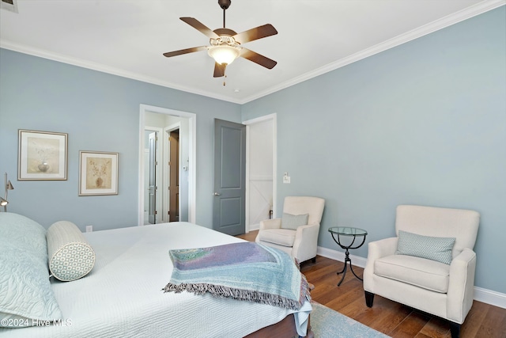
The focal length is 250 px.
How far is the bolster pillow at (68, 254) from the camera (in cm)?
132.9
